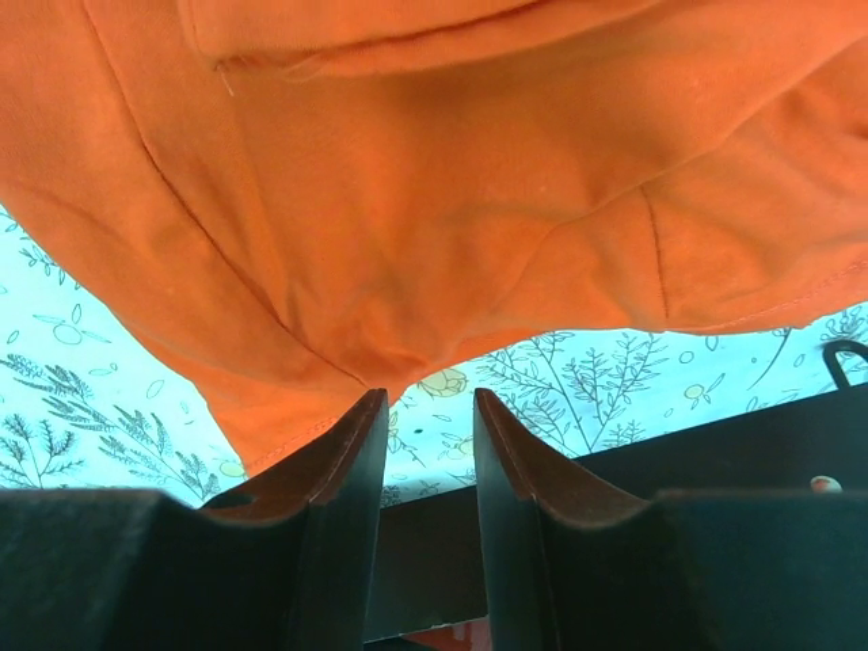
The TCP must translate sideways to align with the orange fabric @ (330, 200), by 3 centimeters to the left.
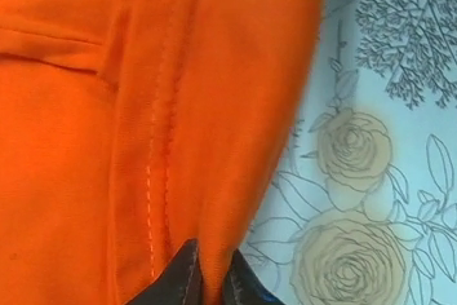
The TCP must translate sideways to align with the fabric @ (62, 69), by 5 centimeters to the left.
